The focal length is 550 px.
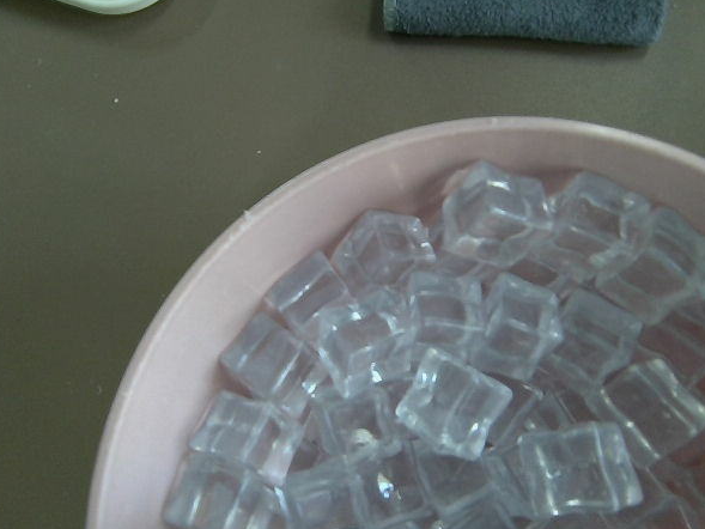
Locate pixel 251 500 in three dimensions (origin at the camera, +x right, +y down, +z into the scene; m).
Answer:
(-0.030, 0.070, 0.164)

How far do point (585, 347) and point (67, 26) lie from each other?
0.28 metres

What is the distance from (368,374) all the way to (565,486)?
66 millimetres

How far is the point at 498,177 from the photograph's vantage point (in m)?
0.16

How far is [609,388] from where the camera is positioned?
0.557ft

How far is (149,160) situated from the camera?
0.26m

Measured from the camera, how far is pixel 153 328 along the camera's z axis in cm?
14.1

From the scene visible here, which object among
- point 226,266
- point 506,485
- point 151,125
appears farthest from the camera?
point 151,125

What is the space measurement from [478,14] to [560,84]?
0.159 ft

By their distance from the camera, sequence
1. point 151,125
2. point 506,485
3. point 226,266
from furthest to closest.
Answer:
point 151,125
point 506,485
point 226,266

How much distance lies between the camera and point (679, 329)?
0.17 meters

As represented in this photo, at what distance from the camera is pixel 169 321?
0.465 feet

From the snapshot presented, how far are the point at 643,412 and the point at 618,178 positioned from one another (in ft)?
0.23

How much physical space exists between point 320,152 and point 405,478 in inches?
5.73

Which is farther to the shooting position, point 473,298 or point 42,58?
point 42,58

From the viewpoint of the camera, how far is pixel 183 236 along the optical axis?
0.812 ft

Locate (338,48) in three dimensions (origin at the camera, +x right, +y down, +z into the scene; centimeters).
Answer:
(-0.7, -10.2, 26.1)

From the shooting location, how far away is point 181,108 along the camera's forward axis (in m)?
0.26

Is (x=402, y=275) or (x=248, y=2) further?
(x=248, y=2)

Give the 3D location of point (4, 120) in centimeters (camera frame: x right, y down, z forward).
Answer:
(-16.8, -7.0, 26.5)

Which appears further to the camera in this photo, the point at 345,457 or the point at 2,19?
the point at 2,19

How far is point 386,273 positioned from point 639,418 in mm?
88

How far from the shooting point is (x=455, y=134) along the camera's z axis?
148mm
